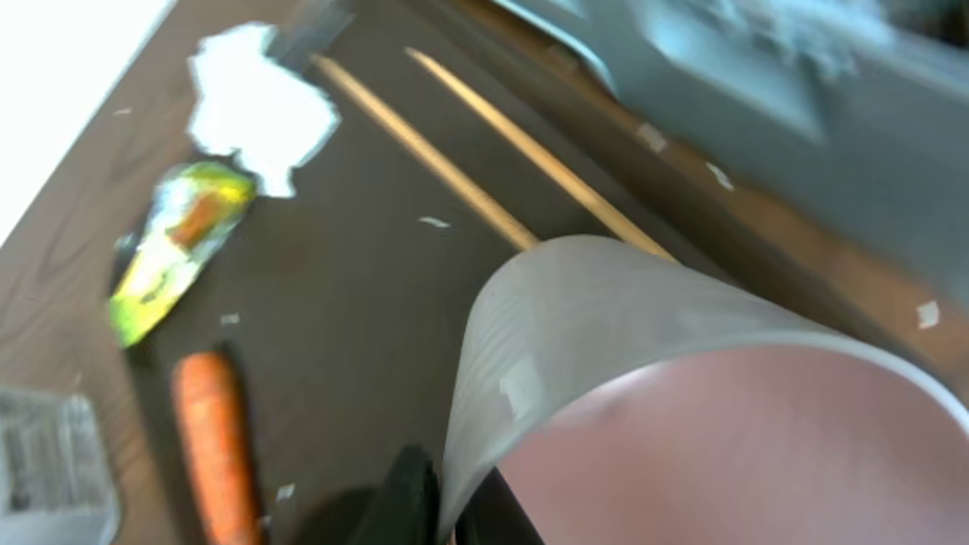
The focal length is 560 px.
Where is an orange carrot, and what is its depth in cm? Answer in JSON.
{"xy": [205, 385], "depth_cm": 30.2}
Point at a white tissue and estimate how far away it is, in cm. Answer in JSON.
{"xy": [265, 119], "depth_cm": 35.7}
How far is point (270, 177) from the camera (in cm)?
35.3
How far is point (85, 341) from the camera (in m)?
0.417
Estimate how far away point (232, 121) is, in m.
0.365
